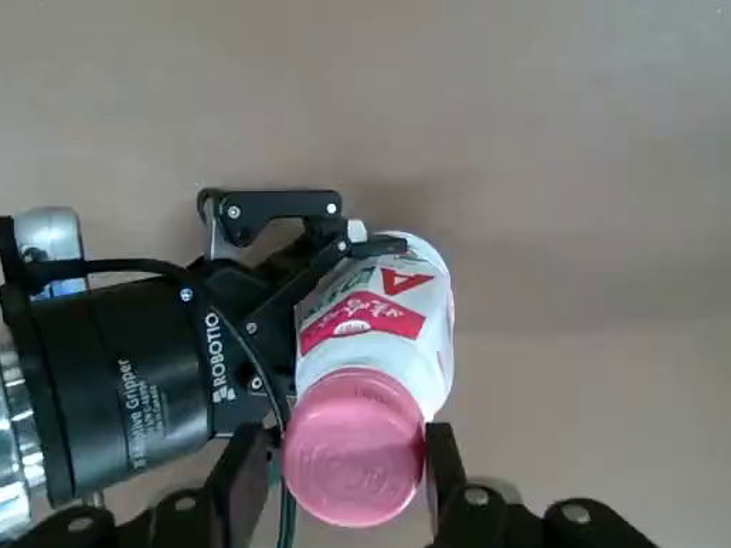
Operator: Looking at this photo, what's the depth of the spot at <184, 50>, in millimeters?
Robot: ~325 mm.
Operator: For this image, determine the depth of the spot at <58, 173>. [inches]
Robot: ~13.8 in.
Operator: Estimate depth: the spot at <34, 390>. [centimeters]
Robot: ~18.1 cm.
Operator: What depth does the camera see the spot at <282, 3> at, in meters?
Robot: ~0.312 m.
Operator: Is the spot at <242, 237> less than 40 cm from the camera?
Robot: Yes.
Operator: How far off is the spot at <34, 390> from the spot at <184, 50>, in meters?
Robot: ~0.224 m.
